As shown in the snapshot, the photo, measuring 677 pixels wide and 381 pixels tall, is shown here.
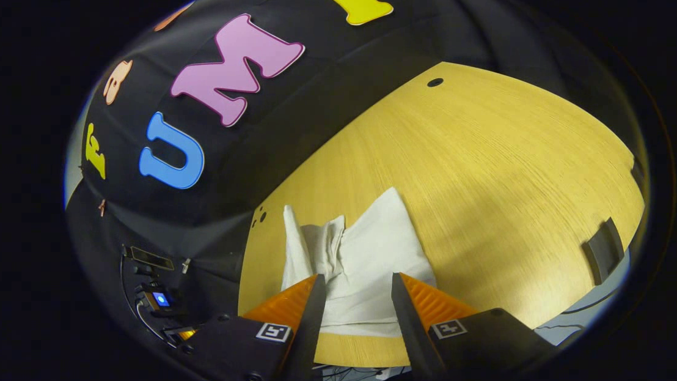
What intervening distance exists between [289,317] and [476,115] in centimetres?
42.3

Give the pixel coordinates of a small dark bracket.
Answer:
[601, 249]

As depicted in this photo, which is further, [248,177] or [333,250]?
[248,177]

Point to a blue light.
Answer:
(160,298)

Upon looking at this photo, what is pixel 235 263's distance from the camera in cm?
91.5

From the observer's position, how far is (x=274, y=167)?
0.713m

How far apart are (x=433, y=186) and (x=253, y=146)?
1.930ft

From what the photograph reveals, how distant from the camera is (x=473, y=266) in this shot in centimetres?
17.1

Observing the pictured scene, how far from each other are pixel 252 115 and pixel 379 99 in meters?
0.424

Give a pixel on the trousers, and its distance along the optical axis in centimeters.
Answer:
(360, 262), 28.5 centimeters

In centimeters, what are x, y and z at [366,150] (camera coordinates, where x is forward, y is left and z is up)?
(48.6, -7.0, 11.7)

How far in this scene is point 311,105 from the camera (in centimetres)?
56.6

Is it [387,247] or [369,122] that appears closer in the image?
[387,247]

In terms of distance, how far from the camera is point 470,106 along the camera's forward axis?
30.1 centimetres

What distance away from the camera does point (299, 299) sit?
10.6 cm

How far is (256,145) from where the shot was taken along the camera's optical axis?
2.054ft

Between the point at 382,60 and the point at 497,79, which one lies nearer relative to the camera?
the point at 497,79

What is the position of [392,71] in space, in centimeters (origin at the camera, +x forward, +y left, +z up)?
(51.5, -16.7, 44.7)

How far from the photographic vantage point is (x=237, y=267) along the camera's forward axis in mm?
909

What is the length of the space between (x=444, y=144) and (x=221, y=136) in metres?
0.650
